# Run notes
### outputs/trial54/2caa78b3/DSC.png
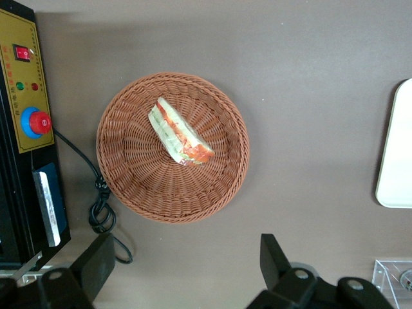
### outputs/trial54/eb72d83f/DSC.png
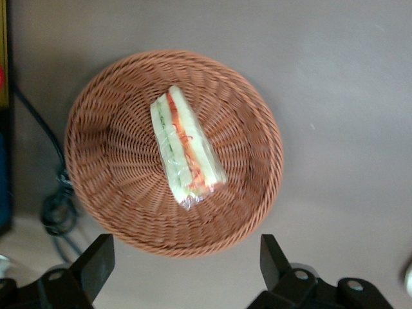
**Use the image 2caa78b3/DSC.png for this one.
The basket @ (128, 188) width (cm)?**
around 28.9 centimeters

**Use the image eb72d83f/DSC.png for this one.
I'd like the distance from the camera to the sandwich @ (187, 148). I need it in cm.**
around 27.5 centimeters

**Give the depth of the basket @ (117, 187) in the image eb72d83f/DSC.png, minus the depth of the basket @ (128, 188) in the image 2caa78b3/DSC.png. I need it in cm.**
-12.1 centimeters

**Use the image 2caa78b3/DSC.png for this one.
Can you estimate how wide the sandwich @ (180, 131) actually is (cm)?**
around 5.4 centimeters

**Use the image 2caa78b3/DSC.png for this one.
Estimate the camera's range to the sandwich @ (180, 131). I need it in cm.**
around 41.4 centimeters

